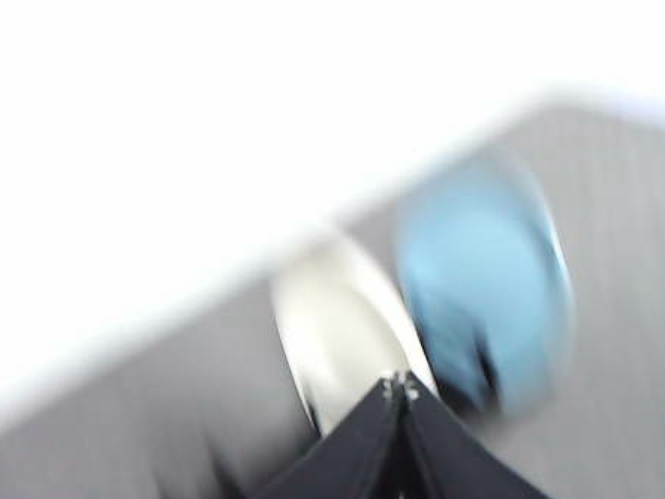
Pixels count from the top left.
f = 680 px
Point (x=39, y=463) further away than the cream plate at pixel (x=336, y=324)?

Yes.

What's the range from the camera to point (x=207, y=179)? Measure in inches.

33 in.

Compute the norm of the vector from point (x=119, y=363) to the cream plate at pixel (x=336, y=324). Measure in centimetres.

34 cm.

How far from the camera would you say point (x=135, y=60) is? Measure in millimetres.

743 mm.

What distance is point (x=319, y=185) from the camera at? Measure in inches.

37 in.

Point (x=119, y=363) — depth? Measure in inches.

33 in.

